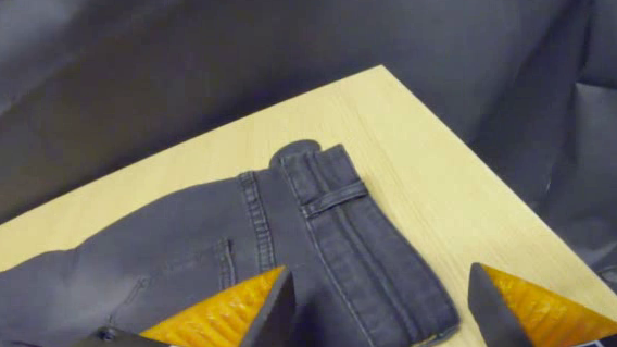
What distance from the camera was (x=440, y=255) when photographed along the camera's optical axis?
191 mm

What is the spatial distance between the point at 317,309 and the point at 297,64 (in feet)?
1.175

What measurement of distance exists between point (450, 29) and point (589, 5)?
0.270m

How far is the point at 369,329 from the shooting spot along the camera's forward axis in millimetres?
154

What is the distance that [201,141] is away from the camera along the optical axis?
1.476 ft

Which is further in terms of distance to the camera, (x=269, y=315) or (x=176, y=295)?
(x=176, y=295)

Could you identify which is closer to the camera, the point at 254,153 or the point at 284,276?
the point at 284,276

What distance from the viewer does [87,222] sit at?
402mm

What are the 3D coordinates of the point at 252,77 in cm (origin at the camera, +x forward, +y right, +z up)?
(44.2, -7.7, 13.9)

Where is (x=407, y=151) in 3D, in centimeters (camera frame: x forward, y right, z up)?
(28.3, 8.3, 2.0)

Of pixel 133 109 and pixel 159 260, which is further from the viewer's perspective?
pixel 133 109

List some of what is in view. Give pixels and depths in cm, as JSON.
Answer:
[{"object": "waist", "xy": [343, 243], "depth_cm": 20.3}]

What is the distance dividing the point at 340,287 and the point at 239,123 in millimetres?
327

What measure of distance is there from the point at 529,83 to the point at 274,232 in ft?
1.586

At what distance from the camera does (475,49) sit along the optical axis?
0.418m

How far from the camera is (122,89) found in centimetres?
41.7

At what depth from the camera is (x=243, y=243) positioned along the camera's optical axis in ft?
0.771

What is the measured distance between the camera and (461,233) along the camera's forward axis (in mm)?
198
